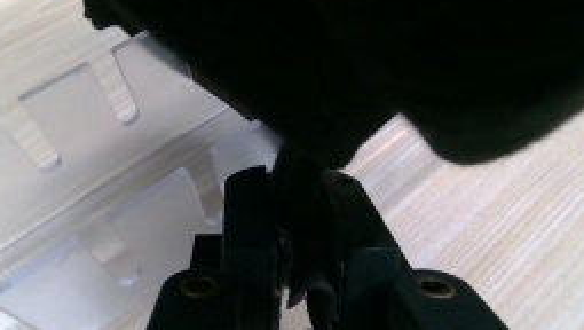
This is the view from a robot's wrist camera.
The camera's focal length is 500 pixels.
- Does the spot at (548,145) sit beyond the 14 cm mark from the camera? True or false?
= true
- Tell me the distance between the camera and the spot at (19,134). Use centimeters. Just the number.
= 18.1
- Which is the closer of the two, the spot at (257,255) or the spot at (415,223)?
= spot at (257,255)
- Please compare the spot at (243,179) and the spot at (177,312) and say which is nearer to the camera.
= spot at (177,312)
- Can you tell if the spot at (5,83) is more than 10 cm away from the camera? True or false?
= true
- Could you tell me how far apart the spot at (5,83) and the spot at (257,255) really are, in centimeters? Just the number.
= 25.3
